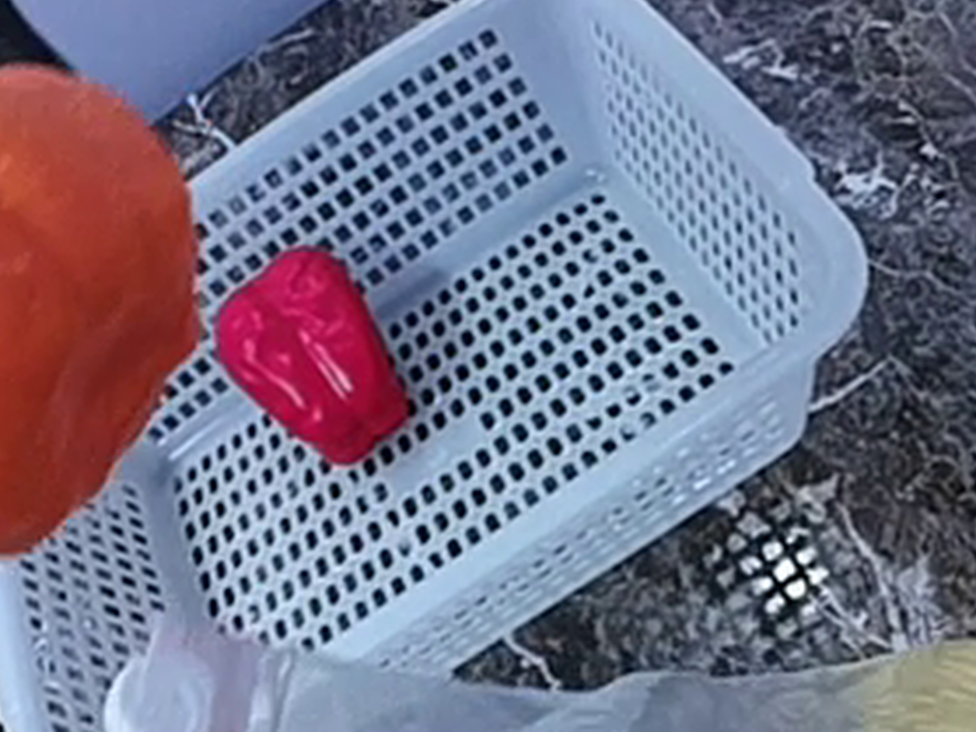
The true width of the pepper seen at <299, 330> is 6.0 centimetres.
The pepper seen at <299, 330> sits 49.1 centimetres from the camera.
